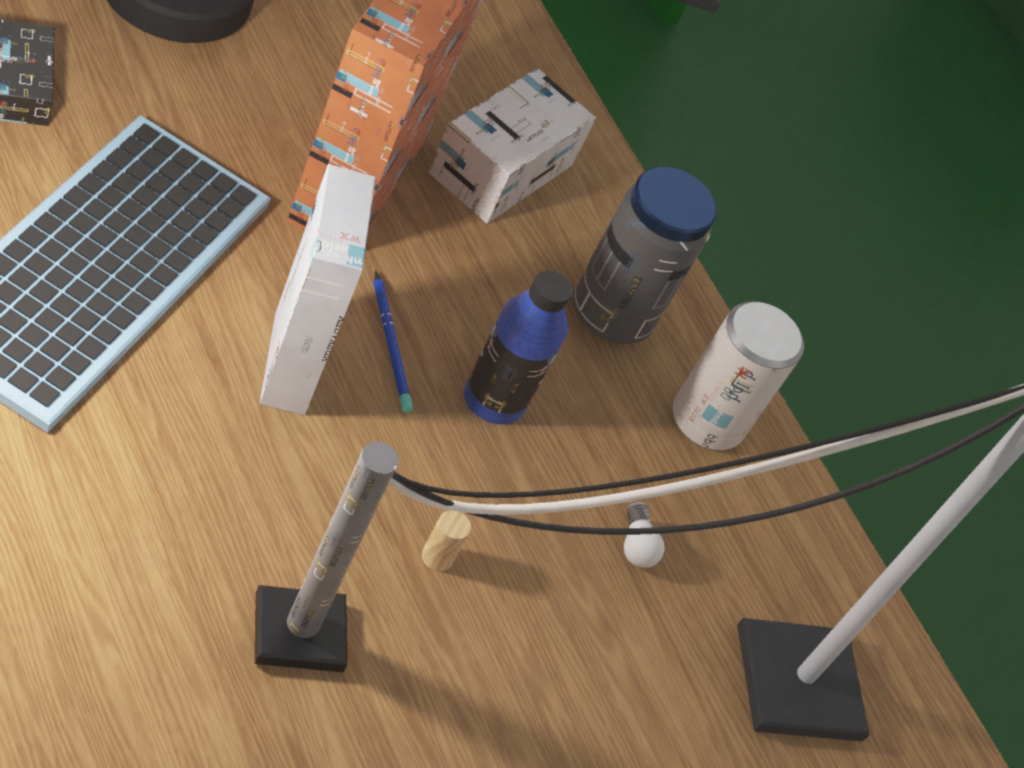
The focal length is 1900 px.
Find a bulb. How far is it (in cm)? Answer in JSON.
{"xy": [642, 545], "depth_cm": 144.5}
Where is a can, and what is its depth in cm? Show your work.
Pixel: (737, 375)
Opposite edges: (694, 441), (780, 311)
Size in the image = √((780 - 694)² + (441 - 311)²) = 156 px
Real size ≈ 13.1 cm
Depth = focal length × real size / size in the image = 1900 × 13.1 / 156 = 159.6 cm
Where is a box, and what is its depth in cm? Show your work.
Pixel: (511, 145)
Opposite edges: (447, 187), (574, 100)
Size in the image = √((574 - 447)² + (187 - 100)²) = 154 px
Real size ≈ 13.9 cm
Depth = focal length × real size / size in the image = 1900 × 13.9 / 154 = 171.5 cm
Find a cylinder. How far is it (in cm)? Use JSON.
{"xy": [446, 540], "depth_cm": 137.6}
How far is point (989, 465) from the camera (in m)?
1.218
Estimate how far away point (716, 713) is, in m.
1.408
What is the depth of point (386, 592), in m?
1.380
